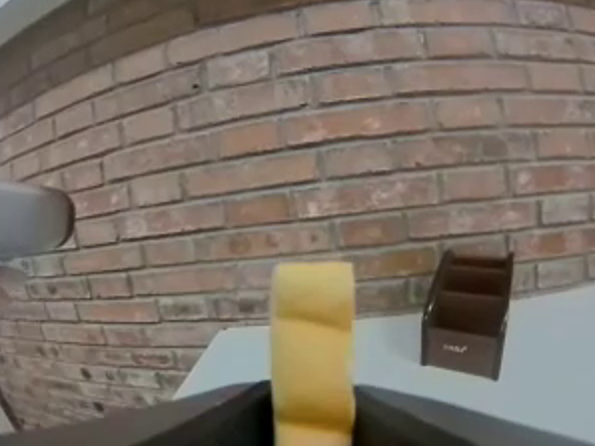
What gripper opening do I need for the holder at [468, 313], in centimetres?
The holder at [468, 313]: about 10.3 cm.
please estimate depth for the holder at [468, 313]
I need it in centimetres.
Depth: 35.1 cm.
